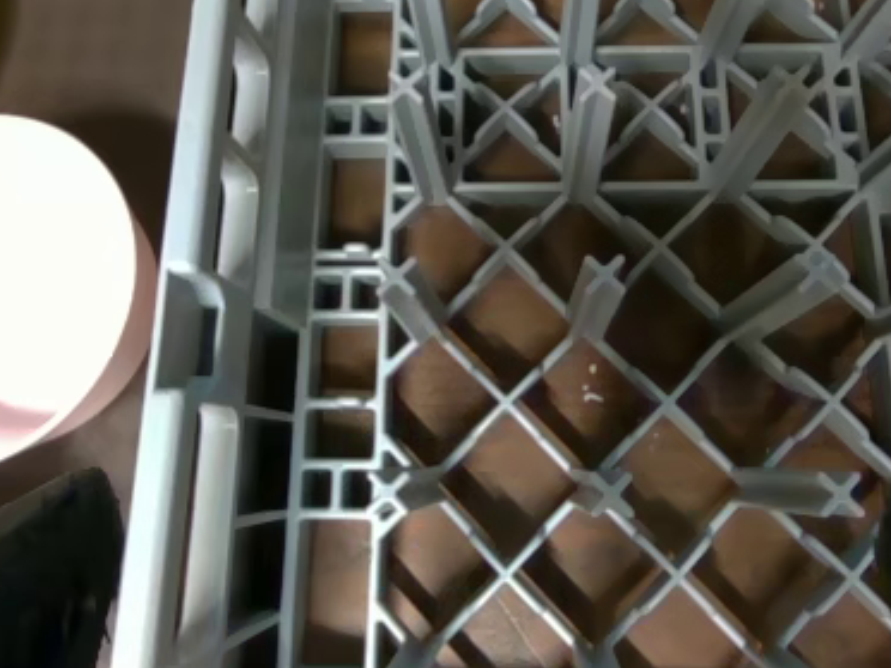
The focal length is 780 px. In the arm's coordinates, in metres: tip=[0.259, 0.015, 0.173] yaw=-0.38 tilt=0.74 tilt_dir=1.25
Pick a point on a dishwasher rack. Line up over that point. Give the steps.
Dishwasher rack: at (691, 180)
Going straight down, the gripper lands at: (516, 510)
Error right in the picture ≈ 0.064 m
Error up in the picture ≈ 0.116 m
Picture right, in the arm's axes = (cos(yaw), sin(yaw)) = (cos(-0.38), sin(-0.38)) = (0.929, -0.371)
Picture up, in the arm's axes = (-sin(yaw), cos(yaw)) = (0.371, 0.929)
Move = error right × picture right + error up × picture up = 0.064 × (0.929, -0.371) + 0.116 × (0.371, 0.929) = (0.102, 0.084) m
Goal = tip + move = (0.259, 0.015) + (0.102, 0.084) = (0.361, 0.099) m
Distance to move = √(0.102² + 0.084²) = 0.132 m
Already lined up (within 0.02 m)? 0.132 ≥ 0.02, so no
